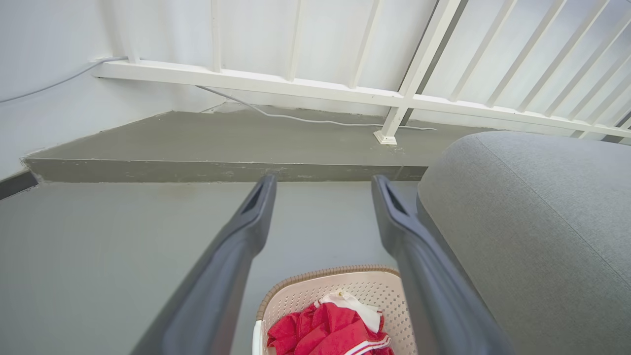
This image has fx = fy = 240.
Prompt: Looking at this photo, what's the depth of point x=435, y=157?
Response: about 35.1 in

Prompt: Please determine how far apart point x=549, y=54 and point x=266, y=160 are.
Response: about 43.3 in

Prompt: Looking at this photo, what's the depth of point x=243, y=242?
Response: about 2.9 in

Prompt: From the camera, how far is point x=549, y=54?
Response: about 33.3 in

